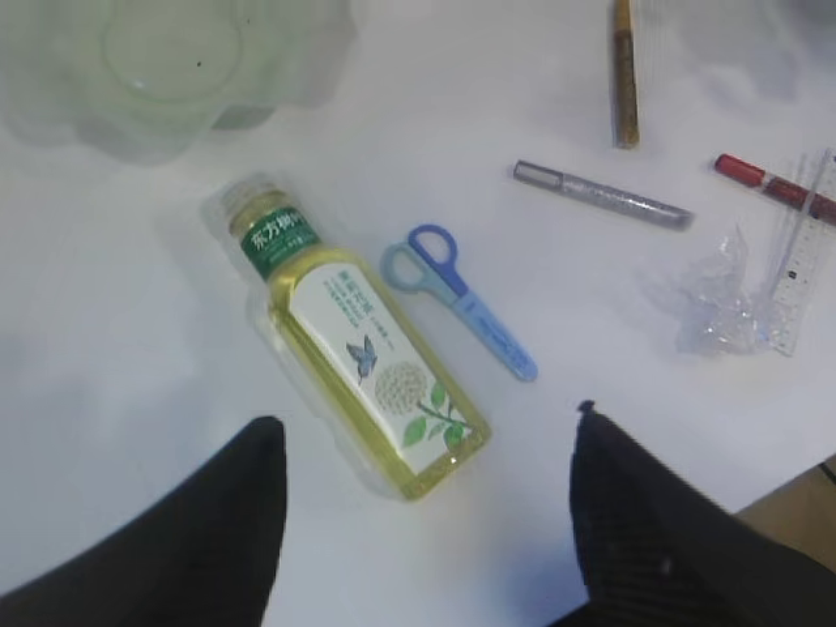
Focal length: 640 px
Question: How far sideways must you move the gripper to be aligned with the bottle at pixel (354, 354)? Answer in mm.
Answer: 37 to the left

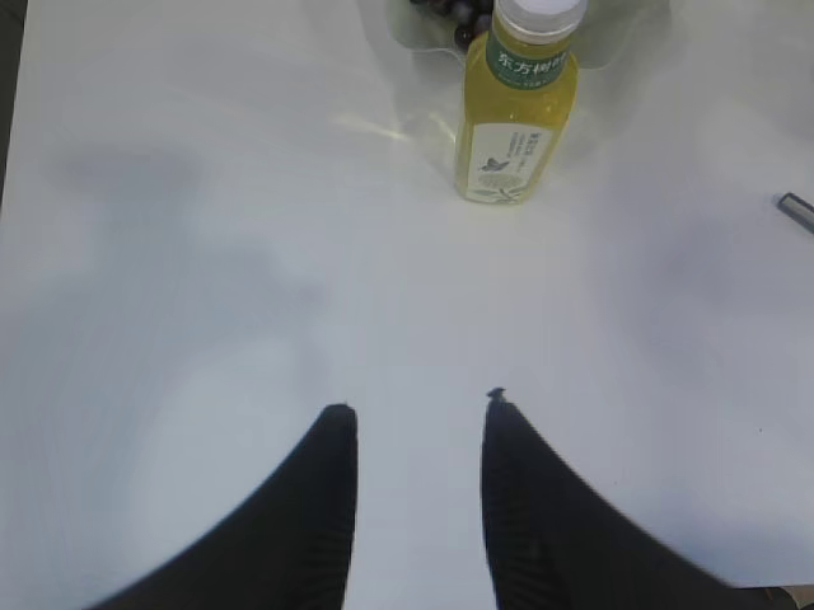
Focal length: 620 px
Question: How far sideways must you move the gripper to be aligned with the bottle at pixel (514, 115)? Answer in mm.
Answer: 53 to the right

